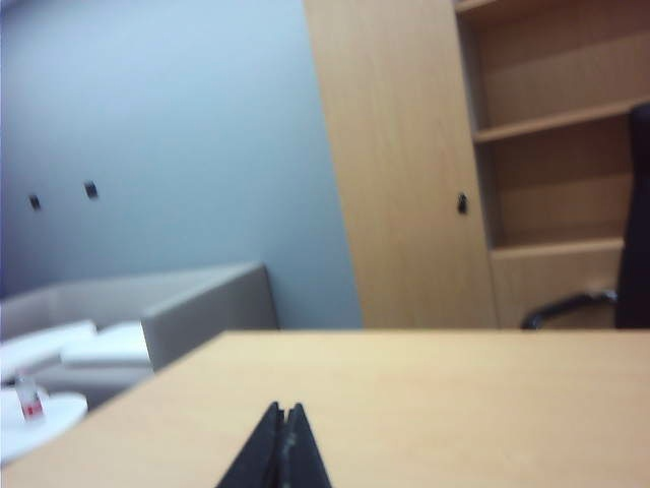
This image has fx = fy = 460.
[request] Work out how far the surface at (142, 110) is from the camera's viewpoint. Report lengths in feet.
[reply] 10.0 feet
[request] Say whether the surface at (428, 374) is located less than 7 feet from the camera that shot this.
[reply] yes
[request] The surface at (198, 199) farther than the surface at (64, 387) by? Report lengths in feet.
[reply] 1.8 feet
